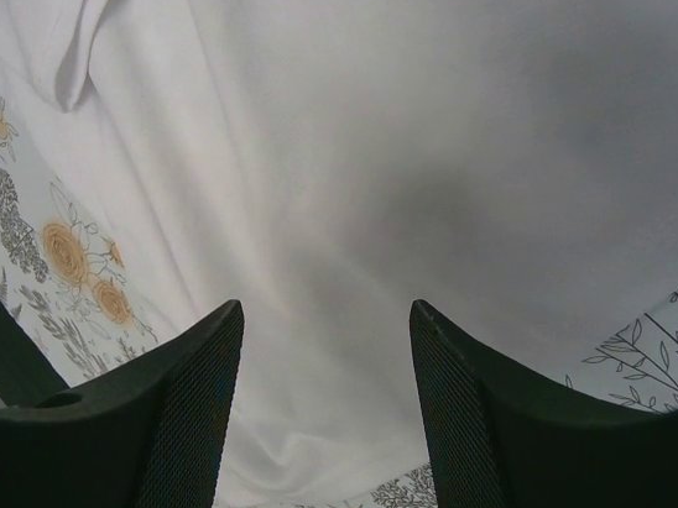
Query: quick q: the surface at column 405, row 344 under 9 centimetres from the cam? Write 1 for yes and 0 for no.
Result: 0
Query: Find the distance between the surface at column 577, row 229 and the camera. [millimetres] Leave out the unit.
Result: 138
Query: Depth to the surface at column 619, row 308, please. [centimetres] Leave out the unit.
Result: 14.1
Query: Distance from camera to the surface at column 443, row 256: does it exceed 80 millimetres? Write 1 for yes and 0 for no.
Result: 1
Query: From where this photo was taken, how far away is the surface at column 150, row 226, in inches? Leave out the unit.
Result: 9.0
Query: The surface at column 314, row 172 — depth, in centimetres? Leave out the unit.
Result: 17.4
